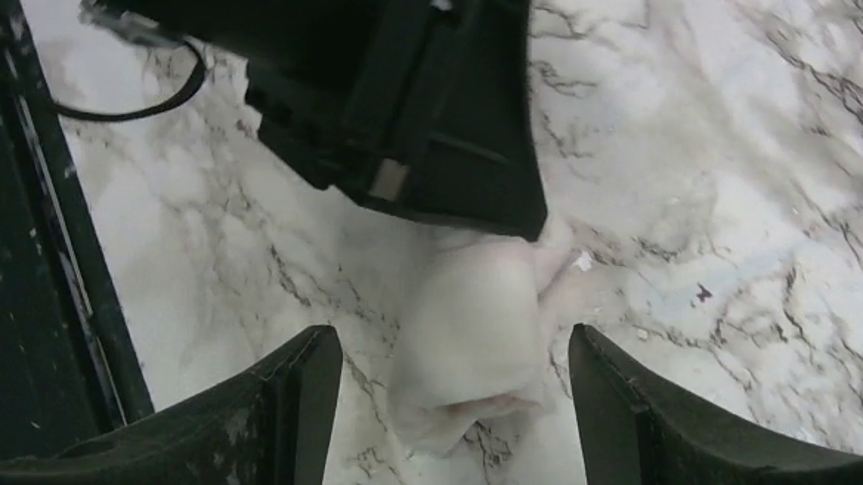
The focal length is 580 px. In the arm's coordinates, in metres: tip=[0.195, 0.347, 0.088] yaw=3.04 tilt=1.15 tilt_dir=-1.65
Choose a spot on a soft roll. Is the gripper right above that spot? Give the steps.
Soft roll: pixel (473, 342)
Going straight down, the gripper lands at: (467, 358)
Error right in the image: about 0.002 m
Error up in the image: about 0.005 m
Image right, in the arm's axes = (cos(yaw), sin(yaw)) = (cos(3.04), sin(3.04)) = (-0.995, 0.101)
Image up, in the arm's axes = (-sin(yaw), cos(yaw)) = (-0.101, -0.995)
Move = error right * image right + error up * image up = 0.002 * (-0.995, 0.101) + 0.005 * (-0.101, -0.995) = (-0.002, -0.005) m
Goal = tip + move = (0.195, 0.347) + (-0.002, -0.005) = (0.193, 0.342) m
Distance to move = sqrt((-0.002)^2 + (-0.005)^2) = 0.005 m
Lined up (within 0.02 m)? 0.005 < 0.02, so yes
